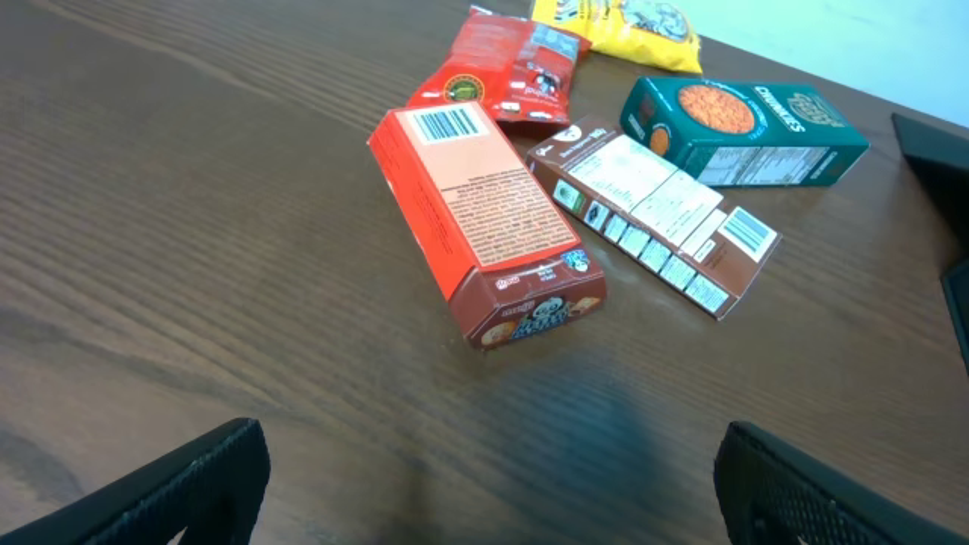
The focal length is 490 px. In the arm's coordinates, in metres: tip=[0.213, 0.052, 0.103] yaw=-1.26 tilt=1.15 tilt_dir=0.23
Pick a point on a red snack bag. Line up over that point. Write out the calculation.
Red snack bag: at (506, 68)
Spot straight below the gripper: below the picture
Gap right in the picture ≈ 0.026 m
Gap up in the picture ≈ 0.301 m
Picture right, in the arm's axes = (cos(yaw), sin(yaw)) = (cos(-1.26), sin(-1.26)) = (0.306, -0.952)
Picture up, in the arm's axes = (-sin(yaw), cos(yaw)) = (0.952, 0.306)
Move = gap right * picture right + gap up * picture up = 0.026 * (0.306, -0.952) + 0.301 * (0.952, 0.306) = (0.295, 0.067) m
Goal = tip + move = (0.213, 0.052) + (0.295, 0.067) = (0.508, 0.119) m
Length of the move = sqrt(0.295^2 + 0.067^2) = 0.303 m
Lined up before the move (within 0.02 m)? 0.303 >= 0.02, so no
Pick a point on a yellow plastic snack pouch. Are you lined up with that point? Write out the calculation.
Yellow plastic snack pouch: at (638, 31)
Spot straight below the gripper: below the picture
Gap right in the picture ≈ 0.146 m
Gap up in the picture ≈ 0.407 m
Picture right, in the arm's axes = (cos(yaw), sin(yaw)) = (cos(-1.26), sin(-1.26)) = (0.306, -0.952)
Picture up, in the arm's axes = (-sin(yaw), cos(yaw)) = (0.952, 0.306)
Move = gap right * picture right + gap up * picture up = 0.146 * (0.306, -0.952) + 0.407 * (0.952, 0.306) = (0.432, -0.014) m
Goal = tip + move = (0.213, 0.052) + (0.432, -0.014) = (0.645, 0.038) m
Length of the move = sqrt(0.432^2 + (-0.014)^2) = 0.432 m
Lined up (within 0.02 m)? 0.432 >= 0.02, so no
